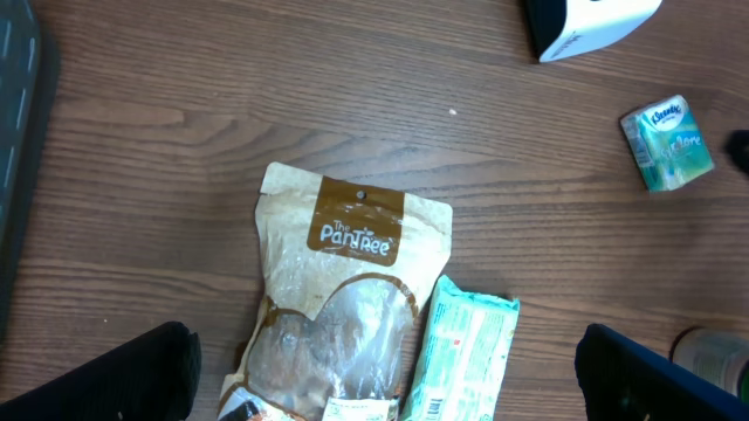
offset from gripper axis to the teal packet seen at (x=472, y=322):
right 0.076 m, down 0.141 m
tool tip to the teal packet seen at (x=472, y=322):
0.229 m
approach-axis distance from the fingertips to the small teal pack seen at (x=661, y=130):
0.264 m
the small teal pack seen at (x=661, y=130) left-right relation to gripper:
right
